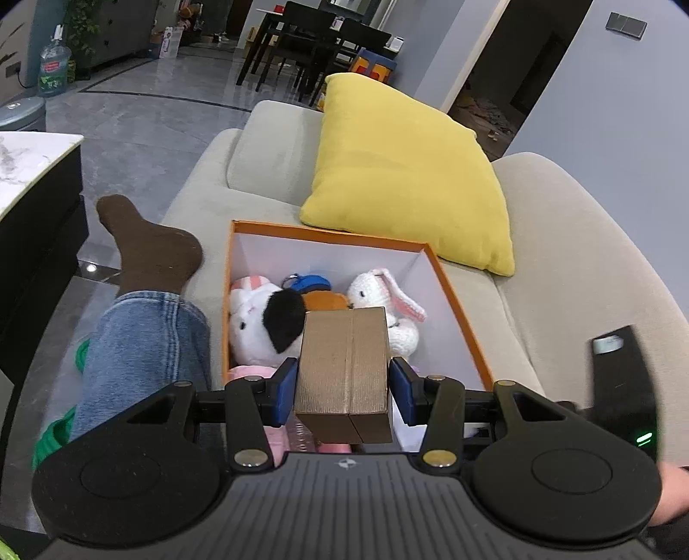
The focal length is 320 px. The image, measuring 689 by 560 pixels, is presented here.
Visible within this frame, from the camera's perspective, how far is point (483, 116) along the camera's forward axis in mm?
2366

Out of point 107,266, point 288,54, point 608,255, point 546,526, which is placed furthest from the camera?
point 288,54

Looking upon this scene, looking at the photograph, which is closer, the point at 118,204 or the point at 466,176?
the point at 118,204

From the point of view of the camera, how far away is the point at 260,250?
30.3cm

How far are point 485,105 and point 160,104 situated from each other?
268.7cm

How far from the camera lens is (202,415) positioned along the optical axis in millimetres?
87

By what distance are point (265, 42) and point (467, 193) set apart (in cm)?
267.4

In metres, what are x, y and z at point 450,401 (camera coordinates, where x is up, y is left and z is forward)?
(-0.032, -0.031, 0.085)

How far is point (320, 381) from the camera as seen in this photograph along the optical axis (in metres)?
0.13

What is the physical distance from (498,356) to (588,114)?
2.834 feet

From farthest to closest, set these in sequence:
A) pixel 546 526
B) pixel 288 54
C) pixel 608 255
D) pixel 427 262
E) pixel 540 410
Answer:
pixel 288 54, pixel 608 255, pixel 427 262, pixel 540 410, pixel 546 526

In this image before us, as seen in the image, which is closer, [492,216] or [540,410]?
[540,410]

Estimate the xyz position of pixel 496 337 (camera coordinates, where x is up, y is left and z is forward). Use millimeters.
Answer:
(-79, -259, 497)

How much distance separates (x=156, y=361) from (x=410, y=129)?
1.821ft

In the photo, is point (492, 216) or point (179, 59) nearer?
point (492, 216)

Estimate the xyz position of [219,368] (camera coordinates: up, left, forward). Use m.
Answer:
(-0.076, 0.122, 0.296)

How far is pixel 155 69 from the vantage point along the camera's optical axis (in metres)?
2.02

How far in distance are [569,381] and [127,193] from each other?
4.665 ft

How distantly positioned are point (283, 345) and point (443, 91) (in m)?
2.02

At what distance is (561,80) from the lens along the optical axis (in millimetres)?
763

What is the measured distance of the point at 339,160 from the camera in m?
0.49

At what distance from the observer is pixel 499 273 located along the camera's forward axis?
59.9 cm

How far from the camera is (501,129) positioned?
227.6 cm
